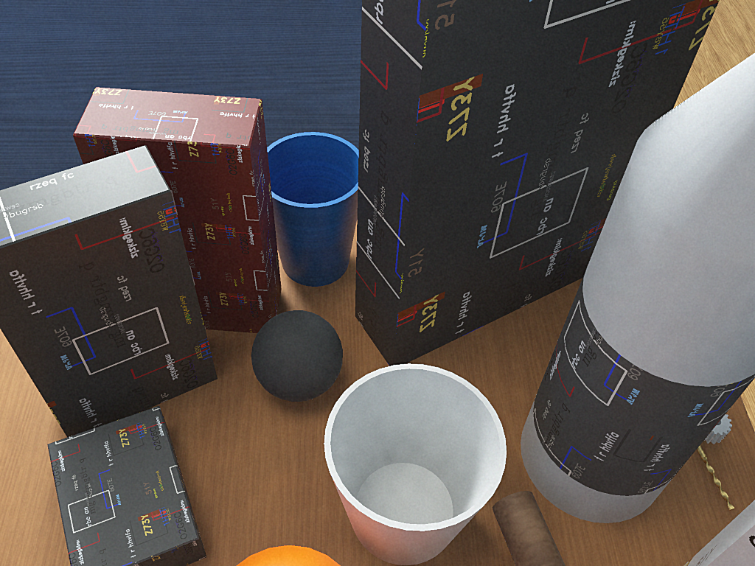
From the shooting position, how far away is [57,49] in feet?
2.681

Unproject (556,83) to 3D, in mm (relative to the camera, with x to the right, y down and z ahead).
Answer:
(88, -98, 370)

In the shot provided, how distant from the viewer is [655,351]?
311 millimetres

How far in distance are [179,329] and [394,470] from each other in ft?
0.496

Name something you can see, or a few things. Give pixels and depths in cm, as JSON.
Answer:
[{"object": "cup", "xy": [413, 458], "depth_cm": 45.1}]

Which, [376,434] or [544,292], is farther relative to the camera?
[544,292]

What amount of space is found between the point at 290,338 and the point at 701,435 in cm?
22.6

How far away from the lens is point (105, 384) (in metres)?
0.436

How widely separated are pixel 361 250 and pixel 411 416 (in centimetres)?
10.6

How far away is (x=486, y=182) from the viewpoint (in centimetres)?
39.9

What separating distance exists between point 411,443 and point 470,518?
88 mm

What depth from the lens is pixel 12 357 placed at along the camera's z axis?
495 millimetres

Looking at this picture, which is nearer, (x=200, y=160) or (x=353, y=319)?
(x=200, y=160)

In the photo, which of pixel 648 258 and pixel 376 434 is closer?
pixel 648 258

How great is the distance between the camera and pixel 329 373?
0.454m

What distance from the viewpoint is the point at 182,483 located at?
16.34 inches

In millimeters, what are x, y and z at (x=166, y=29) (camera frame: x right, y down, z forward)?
(-224, -270, 804)

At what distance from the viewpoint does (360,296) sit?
1.632ft
